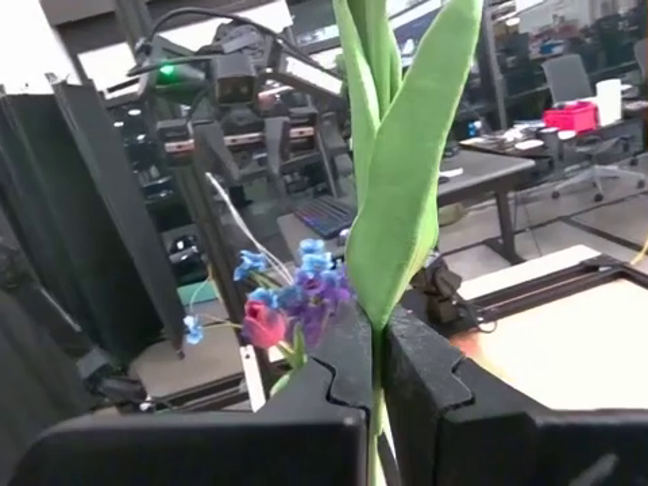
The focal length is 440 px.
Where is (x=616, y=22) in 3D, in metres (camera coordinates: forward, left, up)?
(3.601, -2.491, 1.883)

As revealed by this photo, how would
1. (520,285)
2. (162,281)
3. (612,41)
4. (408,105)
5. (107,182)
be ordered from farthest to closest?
(612,41)
(162,281)
(107,182)
(520,285)
(408,105)

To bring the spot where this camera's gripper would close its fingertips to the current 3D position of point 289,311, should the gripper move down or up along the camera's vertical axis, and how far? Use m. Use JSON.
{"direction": "down", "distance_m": 0.055}

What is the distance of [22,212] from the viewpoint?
2.406 metres

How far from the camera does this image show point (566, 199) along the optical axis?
3.590 metres

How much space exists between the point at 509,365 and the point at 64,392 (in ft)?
8.241

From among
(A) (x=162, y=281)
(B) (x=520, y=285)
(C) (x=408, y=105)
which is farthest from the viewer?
(A) (x=162, y=281)

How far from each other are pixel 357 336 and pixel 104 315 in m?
3.084

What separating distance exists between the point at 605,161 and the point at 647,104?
1.419 m

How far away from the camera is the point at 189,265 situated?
11.932 feet

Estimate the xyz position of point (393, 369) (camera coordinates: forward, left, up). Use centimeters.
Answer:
(8.3, -1.3, -2.4)

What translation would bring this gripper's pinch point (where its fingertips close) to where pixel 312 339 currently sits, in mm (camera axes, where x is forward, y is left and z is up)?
(357, 26, -84)

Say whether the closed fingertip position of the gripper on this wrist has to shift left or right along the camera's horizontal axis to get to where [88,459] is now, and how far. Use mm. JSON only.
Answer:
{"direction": "left", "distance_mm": 34}

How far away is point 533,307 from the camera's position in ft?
2.743

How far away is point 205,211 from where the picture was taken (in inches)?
27.80

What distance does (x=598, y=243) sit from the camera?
2767 mm

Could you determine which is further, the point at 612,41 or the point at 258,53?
the point at 612,41

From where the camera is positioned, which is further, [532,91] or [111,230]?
[532,91]

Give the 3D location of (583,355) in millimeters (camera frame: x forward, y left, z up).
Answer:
(672, -411, -179)

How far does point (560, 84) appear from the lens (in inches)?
140.41

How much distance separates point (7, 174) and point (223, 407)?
2.253 meters

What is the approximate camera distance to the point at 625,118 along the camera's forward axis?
7.828 ft

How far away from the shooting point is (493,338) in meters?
0.783

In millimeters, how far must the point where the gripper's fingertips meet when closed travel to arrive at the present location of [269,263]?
443

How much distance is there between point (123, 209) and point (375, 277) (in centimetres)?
297.1

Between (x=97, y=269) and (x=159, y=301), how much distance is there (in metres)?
0.434

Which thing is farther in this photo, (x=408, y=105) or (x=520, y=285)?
(x=520, y=285)
